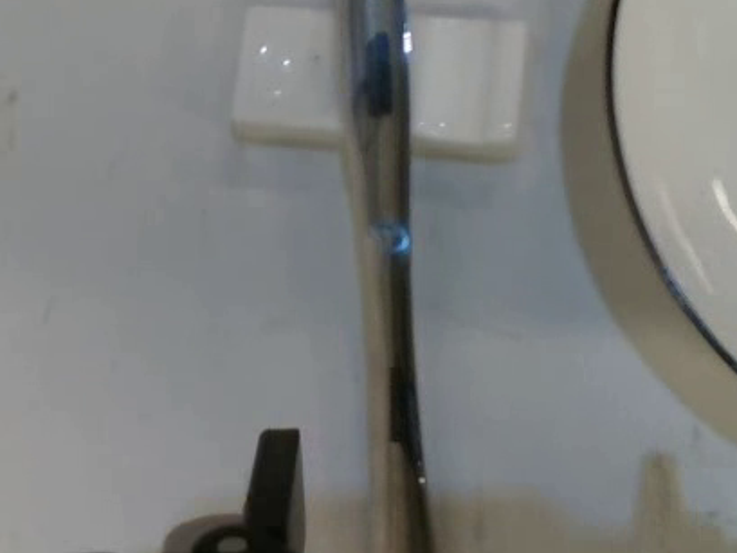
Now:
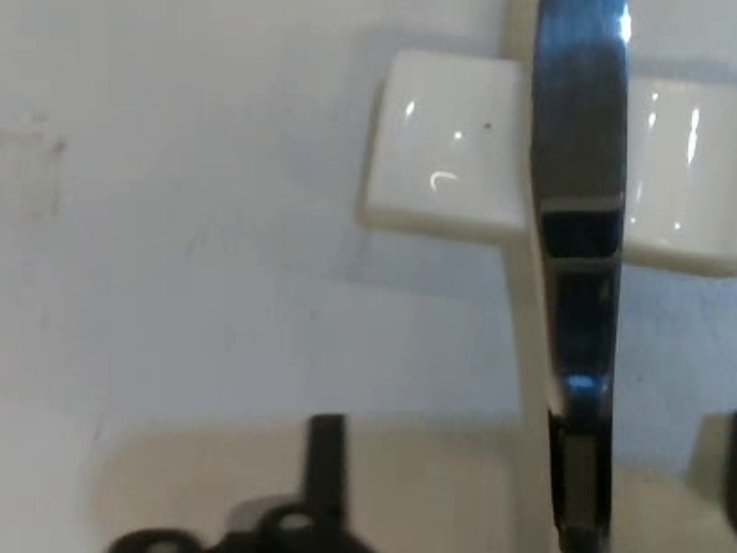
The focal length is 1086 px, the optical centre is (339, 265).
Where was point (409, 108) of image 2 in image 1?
[262, 50]
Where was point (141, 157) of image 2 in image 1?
[73, 102]
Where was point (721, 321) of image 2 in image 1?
[496, 196]
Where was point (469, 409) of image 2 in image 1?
[318, 274]
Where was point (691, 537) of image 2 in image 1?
[478, 355]
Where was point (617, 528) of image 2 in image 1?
[426, 352]
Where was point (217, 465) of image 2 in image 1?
[136, 327]
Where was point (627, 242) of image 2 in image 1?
[415, 139]
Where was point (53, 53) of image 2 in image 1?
[6, 28]
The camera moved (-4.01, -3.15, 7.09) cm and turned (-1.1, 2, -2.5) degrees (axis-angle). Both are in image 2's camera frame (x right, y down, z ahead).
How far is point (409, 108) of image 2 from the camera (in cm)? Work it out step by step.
In image 1: (262, 50)
Lens distortion: small
Without the rotation = (262, 50) rotated by (1.1, -2, 2.5) degrees = (233, 24)
Parallax in x = 233 - 409 = -176 px
Pixels from centre = 233 - 339 = -106 px
Depth = (focal length * move right - pixels from centre * move ahead) / parallax = (1086 * (-4.01) - (-106) * 7.09) / (-176) = (-4354.86 - (-751.54)) / (-176) = -3603.32 / (-176) = 20.5 cm
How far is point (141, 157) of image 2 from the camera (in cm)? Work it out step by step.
In image 1: (73, 102)
Lens distortion: small
Without the rotation = (73, 102) rotated by (1.1, -2, 2.5) degrees = (39, 67)
Parallax in x = 39 - 141 = -102 px
Pixels from centre = 39 - 339 = -300 px
Depth = (focal length * move right - pixels from centre * move ahead) / parallax = (1086 * (-4.01) - (-300) * 7.09) / (-102) = (-4354.86 - (-2127)) / (-102) = -2227.86 / (-102) = 21.8 cm
